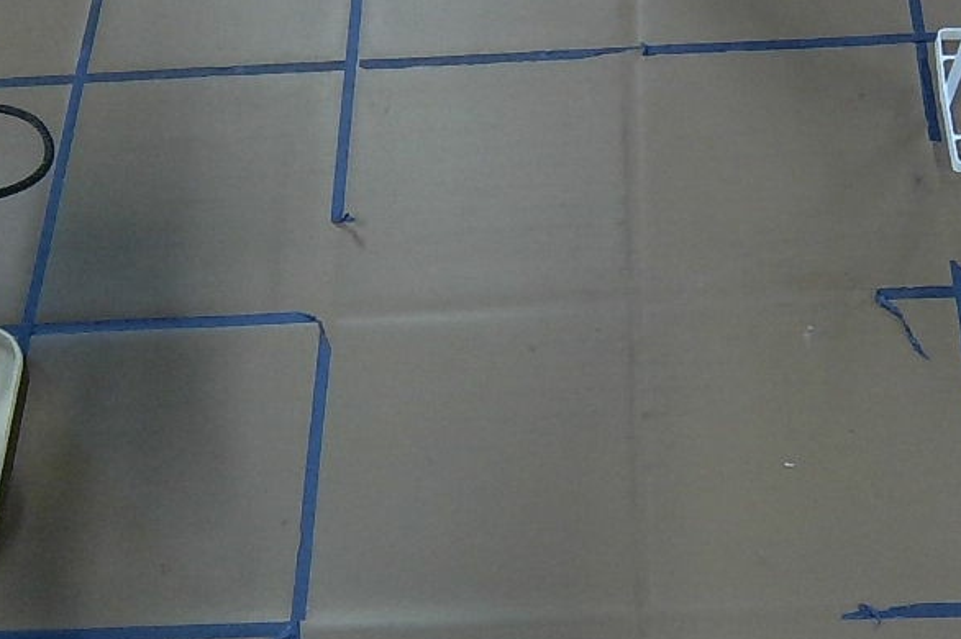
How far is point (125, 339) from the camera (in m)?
0.90
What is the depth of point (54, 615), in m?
0.81
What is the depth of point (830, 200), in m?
0.91
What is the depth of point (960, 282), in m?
0.88
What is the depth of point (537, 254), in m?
0.91
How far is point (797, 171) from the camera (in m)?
0.92
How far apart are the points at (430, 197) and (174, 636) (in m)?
0.38
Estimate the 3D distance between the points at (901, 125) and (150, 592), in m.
0.68
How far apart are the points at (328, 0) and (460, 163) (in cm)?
22.0
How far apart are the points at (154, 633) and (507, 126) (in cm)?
47.2
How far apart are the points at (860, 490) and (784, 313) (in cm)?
14.6
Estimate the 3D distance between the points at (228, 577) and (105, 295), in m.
0.26
